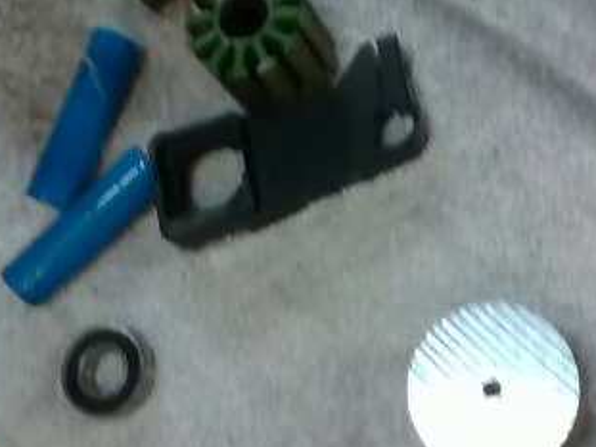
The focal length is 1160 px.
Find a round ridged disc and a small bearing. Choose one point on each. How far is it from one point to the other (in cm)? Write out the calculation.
Round ridged disc: at (257, 33), depth ≈ 37.6 cm
Small bearing: at (110, 363), depth ≈ 39.9 cm
Offset in the image plane ≈ 11.9 cm
Depth offset = 39.9 - 37.6 = 2.3 cm
Straight-line distance = sqrt(offset in the image plane^2 + depth offset^2) = sqrt(11.9^2 + 2.3^2) = 12.1 cm
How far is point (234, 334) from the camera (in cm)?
39.0
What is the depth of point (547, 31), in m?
0.379
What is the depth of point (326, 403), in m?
0.375
